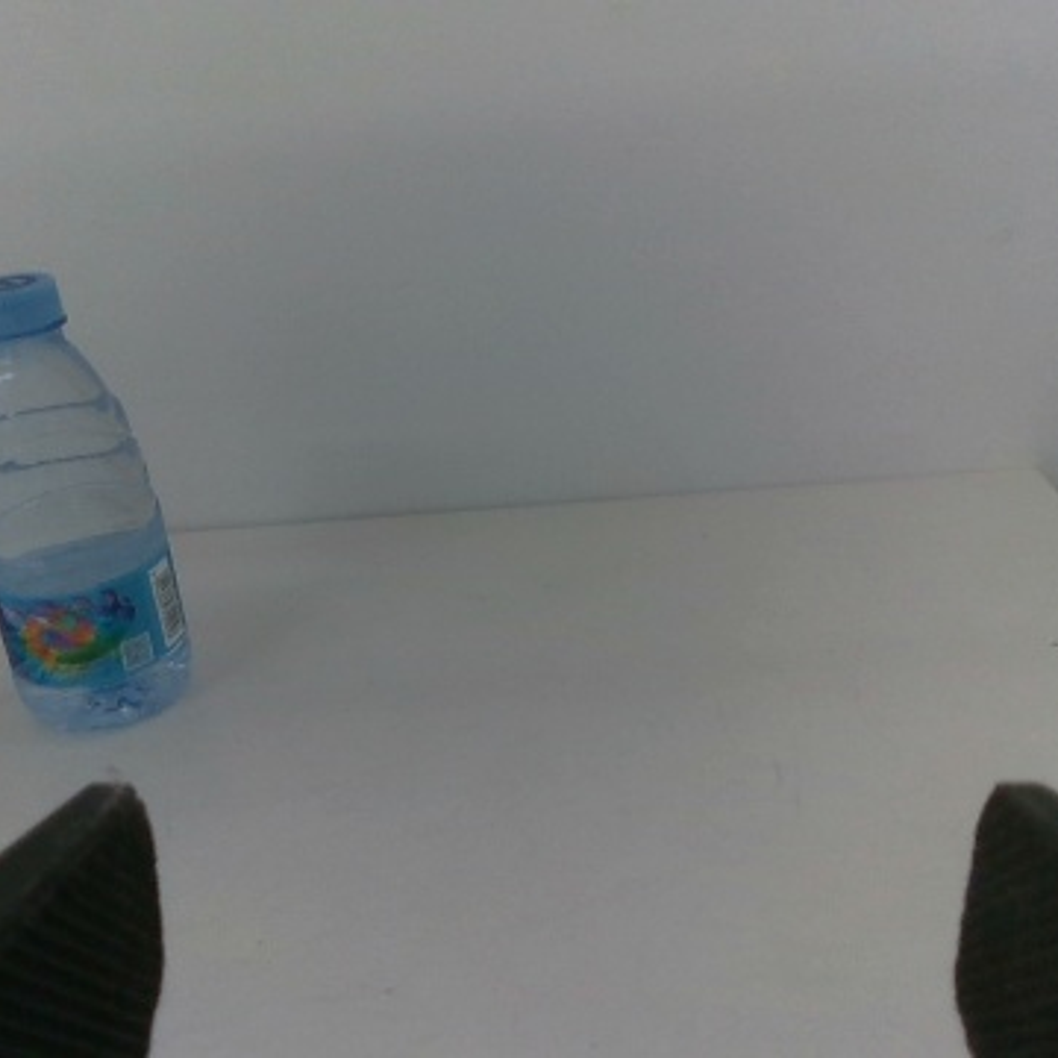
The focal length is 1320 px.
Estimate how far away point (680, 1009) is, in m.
0.35
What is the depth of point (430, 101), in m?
0.57
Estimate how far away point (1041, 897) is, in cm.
10.2
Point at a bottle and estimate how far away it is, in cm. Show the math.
Position in the image: (63, 501)
Edges: (5, 278), (117, 725)
Span in pixels = √((117 - 5)² + (725 - 278)²) = 461 px
True span ≈ 16.8 cm
Depth = focal length × true span / span in pixels = 1320 × 16.8 / 461 = 48.1 cm
